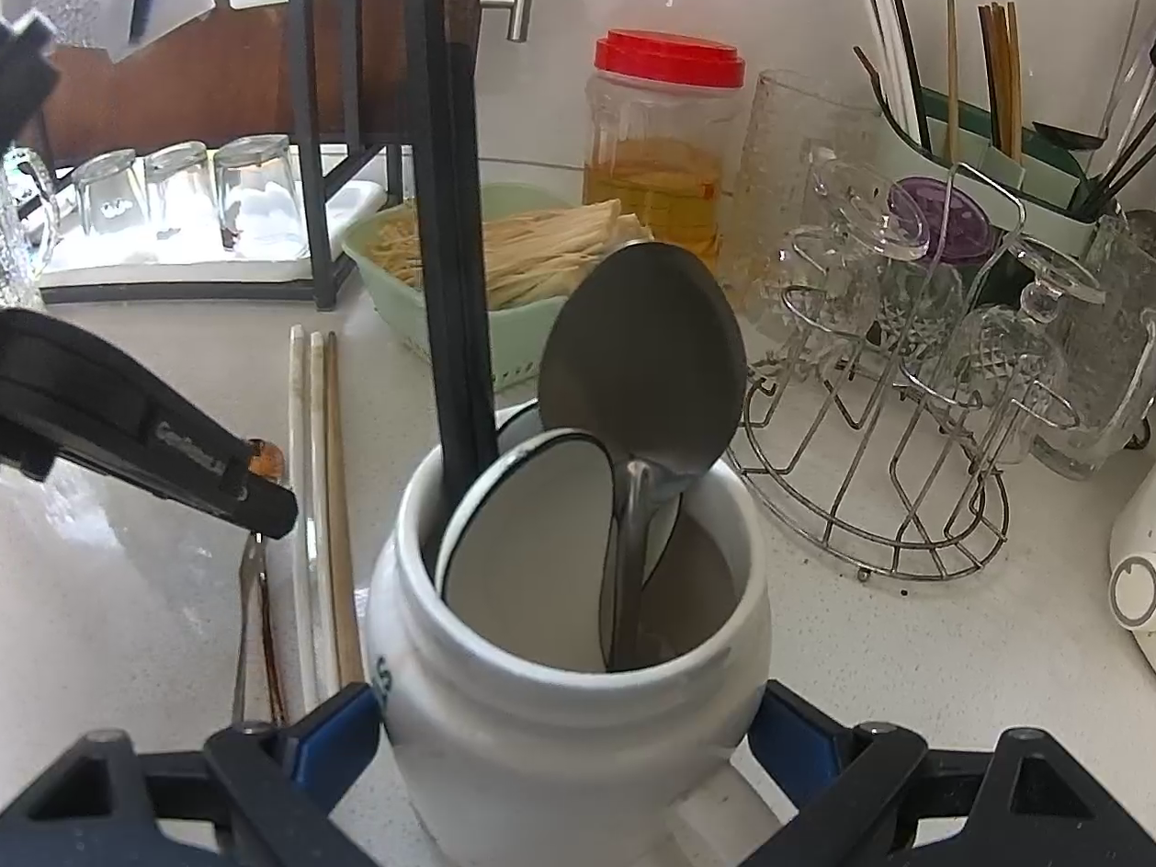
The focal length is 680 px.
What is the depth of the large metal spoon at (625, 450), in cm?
11.3
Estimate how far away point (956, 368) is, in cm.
31.3
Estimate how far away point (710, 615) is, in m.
0.12
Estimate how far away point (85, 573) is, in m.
0.25
